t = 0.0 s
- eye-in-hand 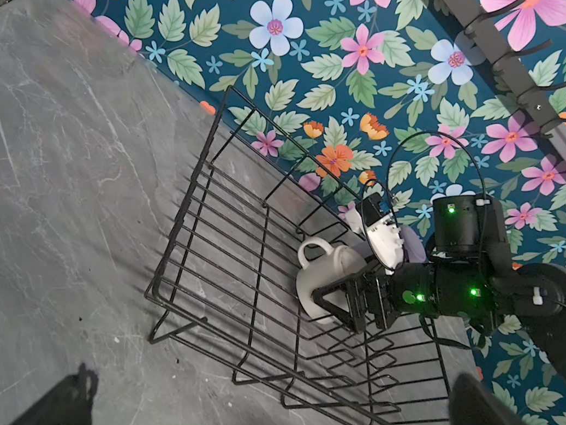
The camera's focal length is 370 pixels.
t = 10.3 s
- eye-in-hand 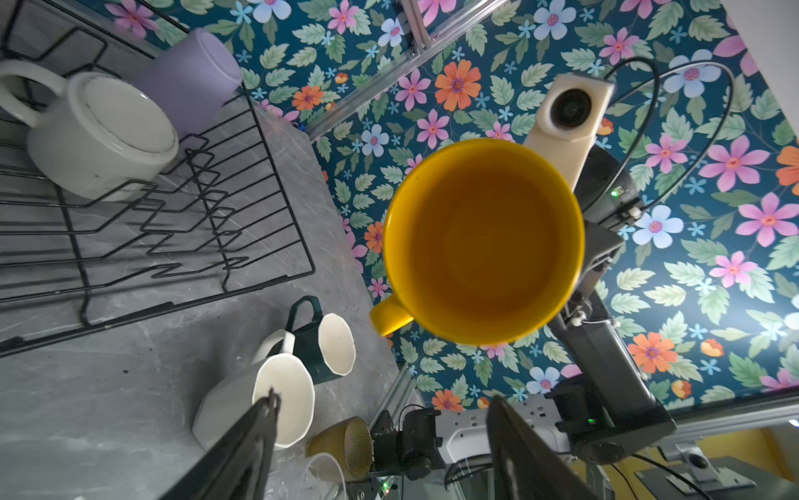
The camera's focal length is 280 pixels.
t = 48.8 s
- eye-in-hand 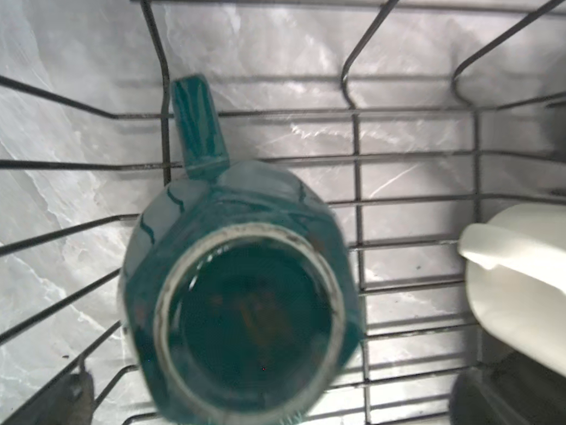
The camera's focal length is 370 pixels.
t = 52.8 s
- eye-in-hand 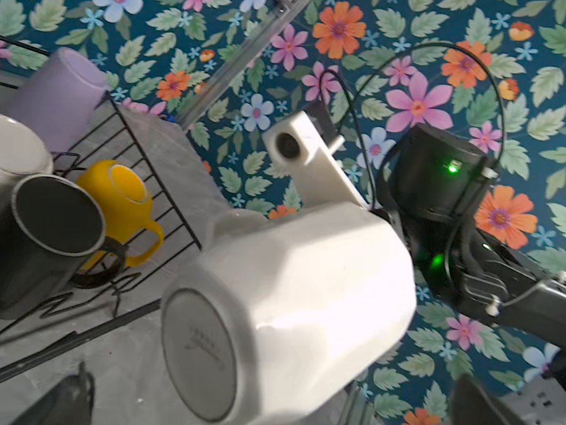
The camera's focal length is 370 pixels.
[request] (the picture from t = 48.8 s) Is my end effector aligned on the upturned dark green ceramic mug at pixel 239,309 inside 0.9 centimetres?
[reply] No.
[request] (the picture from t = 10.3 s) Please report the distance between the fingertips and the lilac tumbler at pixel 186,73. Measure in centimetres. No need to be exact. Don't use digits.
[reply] Thirty-nine centimetres.
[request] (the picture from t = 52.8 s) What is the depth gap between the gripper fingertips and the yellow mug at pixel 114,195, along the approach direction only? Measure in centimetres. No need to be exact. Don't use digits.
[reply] Twenty-seven centimetres.
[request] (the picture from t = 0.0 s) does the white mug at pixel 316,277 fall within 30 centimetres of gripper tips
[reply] No.
